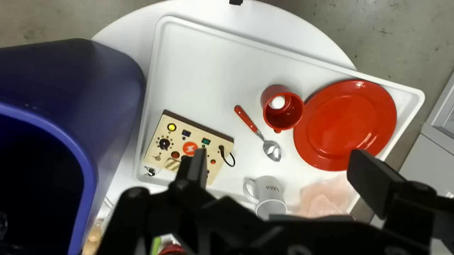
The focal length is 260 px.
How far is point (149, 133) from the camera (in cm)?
67.9
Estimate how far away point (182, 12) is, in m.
0.551
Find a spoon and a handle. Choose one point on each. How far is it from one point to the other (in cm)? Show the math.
Spoon: pixel (271, 149), depth ≈ 69.6 cm
Handle: pixel (240, 112), depth ≈ 64.8 cm
Offset in the image plane ≈ 13.0 cm
Depth offset = 69.6 - 64.8 = 4.8 cm
Distance = √(offset in the image plane² + depth offset²) = √(13.0² + 4.8²) = 13.9 cm
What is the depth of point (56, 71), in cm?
34.9
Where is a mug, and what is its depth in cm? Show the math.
Location: (267, 197)
Edges: (249, 200), (283, 190)
Apparent size = √((283 - 249)² + (200 - 190)²) = 35 px
True size ≈ 9.9 cm
Distance = focal length · true size / apparent size = 260 · 9.9 / 35 = 73.5 cm
